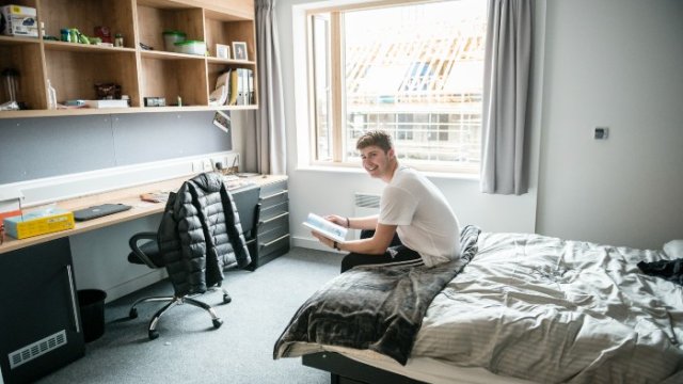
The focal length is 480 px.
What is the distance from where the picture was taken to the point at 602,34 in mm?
3191

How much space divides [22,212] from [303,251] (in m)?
2.33

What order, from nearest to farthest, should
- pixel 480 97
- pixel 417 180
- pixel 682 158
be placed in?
pixel 417 180 → pixel 682 158 → pixel 480 97

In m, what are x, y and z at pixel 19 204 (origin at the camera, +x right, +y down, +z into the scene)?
(-1.79, 0.07, 2.66)

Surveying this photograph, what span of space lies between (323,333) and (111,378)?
1227 mm

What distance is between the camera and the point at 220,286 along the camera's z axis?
340 centimetres

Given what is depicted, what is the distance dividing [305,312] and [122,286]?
198 centimetres

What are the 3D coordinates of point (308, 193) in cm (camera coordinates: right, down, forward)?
(-30, 1, 442)

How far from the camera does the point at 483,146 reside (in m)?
3.56

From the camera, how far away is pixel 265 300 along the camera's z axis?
10.9 feet

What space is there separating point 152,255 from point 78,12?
1603 mm

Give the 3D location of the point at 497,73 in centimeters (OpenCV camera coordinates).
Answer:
(111, -85, 340)

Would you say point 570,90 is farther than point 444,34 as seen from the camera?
No

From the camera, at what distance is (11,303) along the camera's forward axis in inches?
89.9

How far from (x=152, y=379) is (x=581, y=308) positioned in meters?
2.03

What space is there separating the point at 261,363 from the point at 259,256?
4.97ft

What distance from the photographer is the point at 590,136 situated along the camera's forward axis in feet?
10.9

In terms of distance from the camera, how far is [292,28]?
4.22 m

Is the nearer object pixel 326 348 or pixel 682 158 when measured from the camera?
pixel 326 348

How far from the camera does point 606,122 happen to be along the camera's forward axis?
3.27 meters

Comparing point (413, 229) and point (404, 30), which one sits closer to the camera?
point (413, 229)

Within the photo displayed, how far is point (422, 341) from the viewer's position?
1844 mm

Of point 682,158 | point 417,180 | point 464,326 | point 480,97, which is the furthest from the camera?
point 480,97
